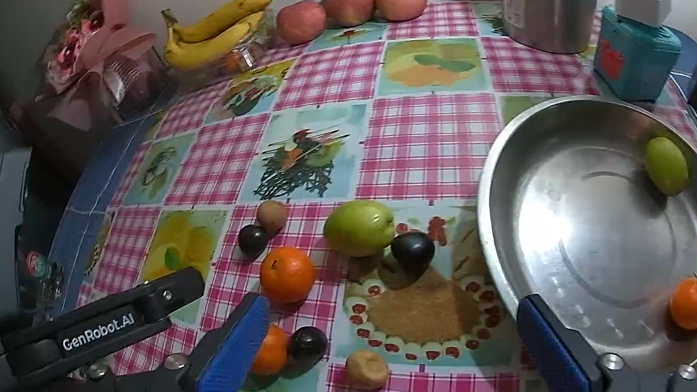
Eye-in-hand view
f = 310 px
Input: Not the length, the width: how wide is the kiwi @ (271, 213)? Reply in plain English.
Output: 0.027 metres, roughly.
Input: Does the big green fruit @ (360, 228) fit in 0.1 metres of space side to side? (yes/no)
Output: Yes.
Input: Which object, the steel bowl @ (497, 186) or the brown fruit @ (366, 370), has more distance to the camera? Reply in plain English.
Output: The steel bowl is deeper.
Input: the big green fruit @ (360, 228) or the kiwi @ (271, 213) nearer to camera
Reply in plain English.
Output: Looks like the big green fruit.
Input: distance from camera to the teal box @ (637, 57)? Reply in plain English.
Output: The camera is 0.198 metres from the teal box @ (637, 57).
